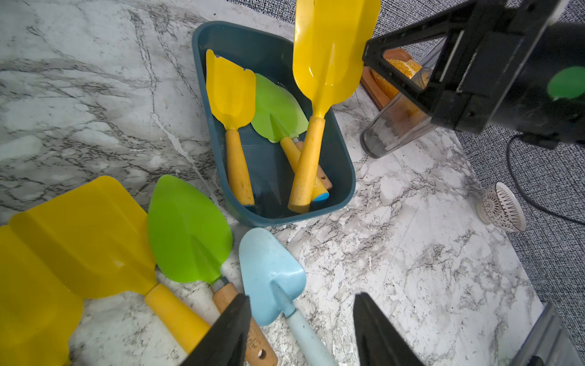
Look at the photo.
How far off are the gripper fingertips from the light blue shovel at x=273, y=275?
13.6 cm.
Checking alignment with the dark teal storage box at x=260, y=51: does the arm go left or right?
Left.
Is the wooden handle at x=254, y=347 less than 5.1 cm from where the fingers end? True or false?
False.
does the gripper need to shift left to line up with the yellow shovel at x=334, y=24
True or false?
False.
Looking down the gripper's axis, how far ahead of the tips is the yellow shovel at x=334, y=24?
17.7 cm.
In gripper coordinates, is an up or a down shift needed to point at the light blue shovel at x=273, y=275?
Down.
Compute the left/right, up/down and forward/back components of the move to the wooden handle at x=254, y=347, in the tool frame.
Left 3.8 cm / down 10.6 cm / forward 3.6 cm.
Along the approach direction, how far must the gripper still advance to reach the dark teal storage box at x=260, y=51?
27.3 cm.
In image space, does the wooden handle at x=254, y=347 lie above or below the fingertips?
Below.
